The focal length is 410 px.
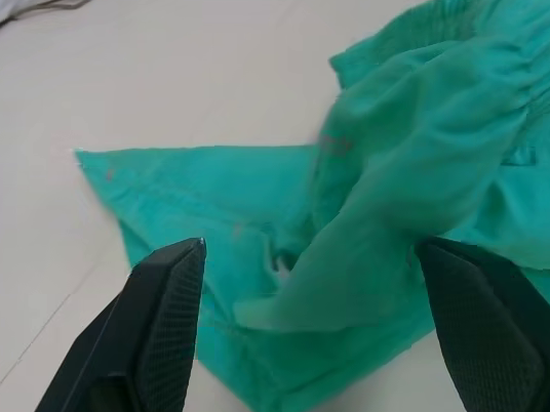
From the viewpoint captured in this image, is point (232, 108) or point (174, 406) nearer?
point (174, 406)

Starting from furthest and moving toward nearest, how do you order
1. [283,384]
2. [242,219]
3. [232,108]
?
[232,108], [242,219], [283,384]

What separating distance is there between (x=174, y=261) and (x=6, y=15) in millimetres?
458

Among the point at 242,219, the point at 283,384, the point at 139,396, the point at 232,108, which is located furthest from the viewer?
the point at 232,108

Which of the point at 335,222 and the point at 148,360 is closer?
the point at 148,360

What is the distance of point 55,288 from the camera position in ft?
0.79

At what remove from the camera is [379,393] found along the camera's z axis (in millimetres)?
181

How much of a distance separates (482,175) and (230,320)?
149mm

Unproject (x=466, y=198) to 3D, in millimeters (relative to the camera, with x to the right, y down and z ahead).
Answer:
(41, -2, 86)

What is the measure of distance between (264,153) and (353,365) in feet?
0.45

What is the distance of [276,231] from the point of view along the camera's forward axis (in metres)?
0.22

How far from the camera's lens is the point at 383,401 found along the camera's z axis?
17.8 cm

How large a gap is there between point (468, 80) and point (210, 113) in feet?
0.80

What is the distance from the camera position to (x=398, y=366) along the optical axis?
0.607 feet

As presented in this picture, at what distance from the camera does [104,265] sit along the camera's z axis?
0.800 feet

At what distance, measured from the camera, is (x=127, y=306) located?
0.227ft

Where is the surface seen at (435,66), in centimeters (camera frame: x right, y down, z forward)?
(3.5, -3.0, 8.7)

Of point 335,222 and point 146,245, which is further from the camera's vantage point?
point 146,245

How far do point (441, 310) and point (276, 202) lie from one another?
0.15m

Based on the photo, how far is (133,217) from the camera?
245 millimetres

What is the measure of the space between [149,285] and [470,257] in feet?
0.20

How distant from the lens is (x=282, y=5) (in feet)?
1.21

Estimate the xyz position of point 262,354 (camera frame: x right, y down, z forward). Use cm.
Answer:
(-0.6, 7.1, 19.3)
